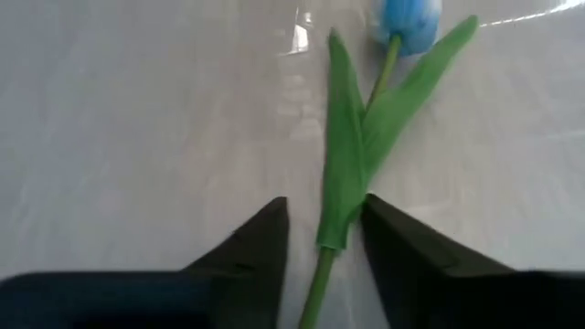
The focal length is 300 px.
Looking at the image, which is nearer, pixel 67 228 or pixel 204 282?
pixel 204 282

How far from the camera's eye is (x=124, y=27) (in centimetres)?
13.9

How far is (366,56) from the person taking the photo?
12.9 centimetres

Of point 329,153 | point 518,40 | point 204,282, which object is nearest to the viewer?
point 204,282

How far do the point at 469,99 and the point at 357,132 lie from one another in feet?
0.156

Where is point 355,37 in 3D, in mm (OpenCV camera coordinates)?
(29, -56, 133)

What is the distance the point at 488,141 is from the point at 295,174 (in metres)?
0.073

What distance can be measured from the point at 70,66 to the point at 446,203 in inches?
6.40

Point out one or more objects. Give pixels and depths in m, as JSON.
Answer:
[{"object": "stem", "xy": [322, 273], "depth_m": 0.093}, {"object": "leaves", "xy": [352, 156], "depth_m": 0.110}, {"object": "bud", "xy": [408, 21], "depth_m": 0.116}]

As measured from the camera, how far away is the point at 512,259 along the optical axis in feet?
0.302

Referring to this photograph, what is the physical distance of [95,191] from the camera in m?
0.096

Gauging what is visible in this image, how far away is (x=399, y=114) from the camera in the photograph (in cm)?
11.4

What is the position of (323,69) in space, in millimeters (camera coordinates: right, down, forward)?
(14, -40, 127)

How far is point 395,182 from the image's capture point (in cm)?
10.3

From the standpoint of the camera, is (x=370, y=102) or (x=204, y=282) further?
(x=370, y=102)

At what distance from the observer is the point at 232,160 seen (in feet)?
0.350

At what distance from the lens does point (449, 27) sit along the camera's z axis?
0.434 feet

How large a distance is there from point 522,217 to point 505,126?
0.118 feet
